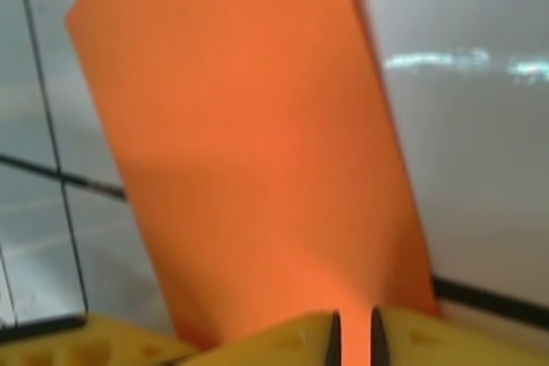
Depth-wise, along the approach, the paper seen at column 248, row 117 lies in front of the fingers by 37 millimetres.
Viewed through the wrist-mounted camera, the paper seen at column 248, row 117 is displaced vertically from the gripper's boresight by 25 millimetres up.
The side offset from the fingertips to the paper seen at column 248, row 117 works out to 22 millimetres to the left.
